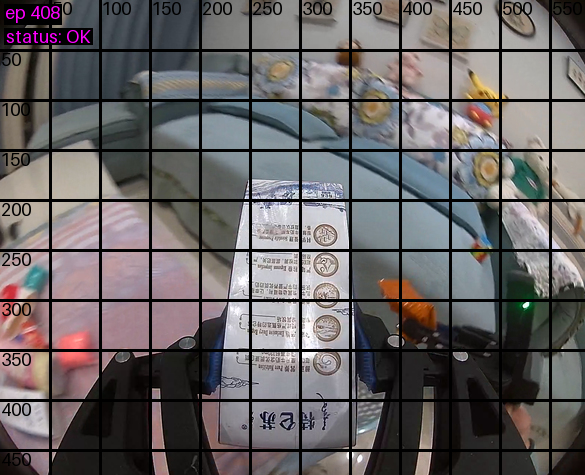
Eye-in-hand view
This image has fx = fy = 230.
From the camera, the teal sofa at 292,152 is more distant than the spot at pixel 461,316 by 34.0 cm.
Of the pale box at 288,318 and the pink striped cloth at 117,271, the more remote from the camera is the pink striped cloth.
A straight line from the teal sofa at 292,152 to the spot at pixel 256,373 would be 73.1 cm long.
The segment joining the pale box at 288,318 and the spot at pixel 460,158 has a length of 96.9 cm.
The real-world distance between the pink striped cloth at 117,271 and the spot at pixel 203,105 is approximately 105.7 cm.
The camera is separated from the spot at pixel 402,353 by 6.7 cm.
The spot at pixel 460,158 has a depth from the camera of 69.3 cm.
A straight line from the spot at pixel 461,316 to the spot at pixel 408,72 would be 111.4 cm long.
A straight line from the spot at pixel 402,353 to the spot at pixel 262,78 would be 138.9 cm long.
